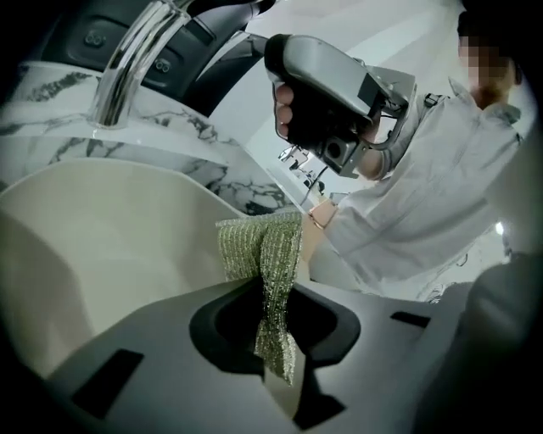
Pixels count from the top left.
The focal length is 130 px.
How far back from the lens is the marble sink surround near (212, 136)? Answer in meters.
0.226 m
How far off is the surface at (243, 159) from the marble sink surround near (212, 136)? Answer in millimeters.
94 mm
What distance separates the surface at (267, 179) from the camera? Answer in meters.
0.207 m
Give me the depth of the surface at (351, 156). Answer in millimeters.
121 mm
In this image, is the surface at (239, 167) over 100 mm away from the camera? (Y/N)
Y
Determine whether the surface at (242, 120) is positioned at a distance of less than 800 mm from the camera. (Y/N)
Y
